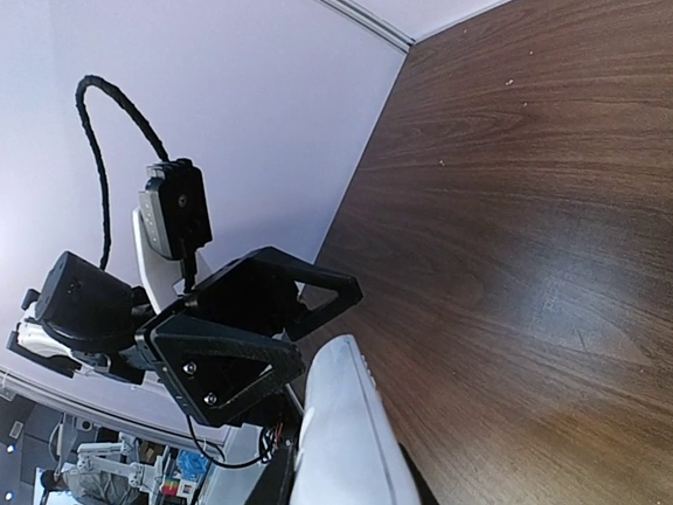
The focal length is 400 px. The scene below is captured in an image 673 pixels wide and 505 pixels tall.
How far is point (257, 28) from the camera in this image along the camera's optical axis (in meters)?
0.701

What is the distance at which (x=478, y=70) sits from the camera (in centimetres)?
49.7

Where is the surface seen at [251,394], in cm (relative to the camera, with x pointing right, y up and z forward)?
(-4.2, -7.1, 18.7)

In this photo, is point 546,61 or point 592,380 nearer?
point 592,380

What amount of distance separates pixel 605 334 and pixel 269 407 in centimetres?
51.1

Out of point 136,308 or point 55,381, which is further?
point 55,381

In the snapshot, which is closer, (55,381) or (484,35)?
(484,35)

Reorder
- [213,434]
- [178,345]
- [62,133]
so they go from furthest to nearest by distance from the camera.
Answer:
[213,434], [62,133], [178,345]

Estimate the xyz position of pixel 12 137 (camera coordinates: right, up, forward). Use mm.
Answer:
(-628, 223, 566)

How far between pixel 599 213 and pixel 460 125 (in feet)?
0.869

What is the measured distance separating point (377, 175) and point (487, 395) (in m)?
0.436

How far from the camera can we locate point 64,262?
22.9cm

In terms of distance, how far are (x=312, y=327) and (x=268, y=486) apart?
18.3 centimetres

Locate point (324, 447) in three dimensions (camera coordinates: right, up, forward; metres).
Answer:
(-0.002, -0.040, 0.075)

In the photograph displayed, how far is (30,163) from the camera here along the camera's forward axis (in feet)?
1.940

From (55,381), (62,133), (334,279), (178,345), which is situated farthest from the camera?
(55,381)

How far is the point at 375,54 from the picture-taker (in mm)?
797

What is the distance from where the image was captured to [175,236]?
0.210 m

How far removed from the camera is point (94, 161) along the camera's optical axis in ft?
2.097

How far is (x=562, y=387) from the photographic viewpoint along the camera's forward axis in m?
0.249

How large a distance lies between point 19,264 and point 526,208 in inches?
33.64

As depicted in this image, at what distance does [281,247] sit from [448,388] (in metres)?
0.516

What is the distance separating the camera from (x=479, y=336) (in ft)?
1.126
